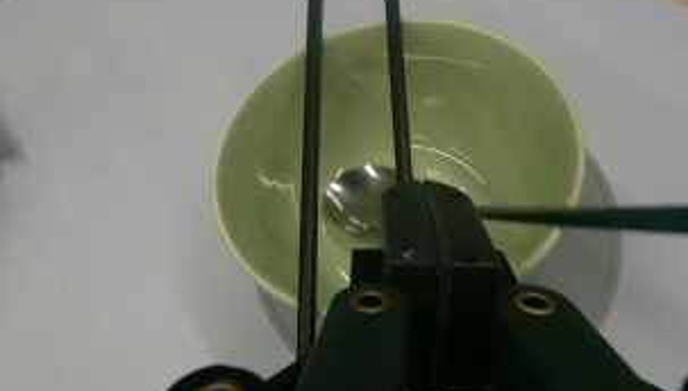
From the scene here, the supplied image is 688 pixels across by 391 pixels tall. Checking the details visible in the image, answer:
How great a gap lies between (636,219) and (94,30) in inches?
14.13

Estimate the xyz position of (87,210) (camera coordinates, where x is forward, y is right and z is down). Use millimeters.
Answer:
(264, -133, 8)

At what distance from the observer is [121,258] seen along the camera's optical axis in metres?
0.244

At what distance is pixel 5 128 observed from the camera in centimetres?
31.1

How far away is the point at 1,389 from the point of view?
220mm

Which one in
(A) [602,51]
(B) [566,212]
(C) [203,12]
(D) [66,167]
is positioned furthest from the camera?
(C) [203,12]

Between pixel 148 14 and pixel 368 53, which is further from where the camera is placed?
pixel 148 14

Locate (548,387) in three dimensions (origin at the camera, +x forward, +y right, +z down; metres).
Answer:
(0.054, 0.023, 0.021)

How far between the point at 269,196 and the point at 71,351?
0.115 meters

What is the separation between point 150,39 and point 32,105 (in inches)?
3.26

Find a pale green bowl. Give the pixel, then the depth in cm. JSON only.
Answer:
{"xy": [527, 105], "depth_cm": 17.8}

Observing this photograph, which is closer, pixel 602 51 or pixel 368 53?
pixel 368 53

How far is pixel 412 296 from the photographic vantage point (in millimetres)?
76

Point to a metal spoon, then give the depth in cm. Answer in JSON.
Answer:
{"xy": [353, 203], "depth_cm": 21.1}

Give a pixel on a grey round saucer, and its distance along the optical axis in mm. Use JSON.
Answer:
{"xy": [598, 242], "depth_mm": 199}

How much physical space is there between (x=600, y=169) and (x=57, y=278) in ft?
0.853

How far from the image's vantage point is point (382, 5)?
0.310 metres

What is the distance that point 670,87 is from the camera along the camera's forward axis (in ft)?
0.782

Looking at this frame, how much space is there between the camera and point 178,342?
216mm

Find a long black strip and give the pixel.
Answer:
(684, 217)

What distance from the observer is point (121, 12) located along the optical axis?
0.355 metres
